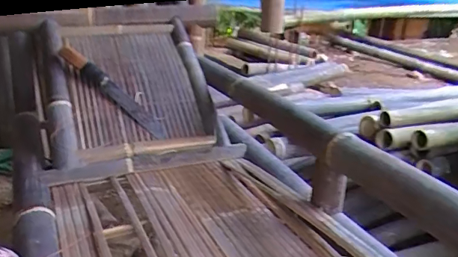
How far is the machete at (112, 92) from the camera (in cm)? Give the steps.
Opposite edges: (63, 47), (165, 138)
Real span: about 33.2 cm
Span in pixels = sqrt((165 - 63)^2 + (138 - 47)^2) = 137 px
Focal length: about 420 px
Depth = focal length * real span / span in pixels = 420 * 33.2 / 137 = 101.8 cm
